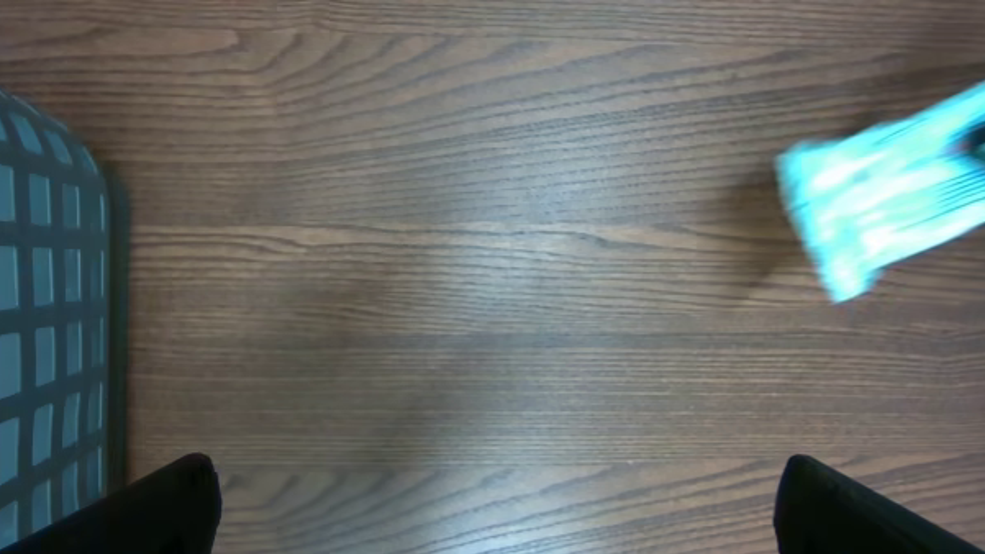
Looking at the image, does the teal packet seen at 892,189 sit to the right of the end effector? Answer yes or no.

Yes.

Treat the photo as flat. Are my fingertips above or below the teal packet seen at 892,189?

Below.

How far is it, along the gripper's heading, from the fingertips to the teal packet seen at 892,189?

Approx. 207 millimeters.

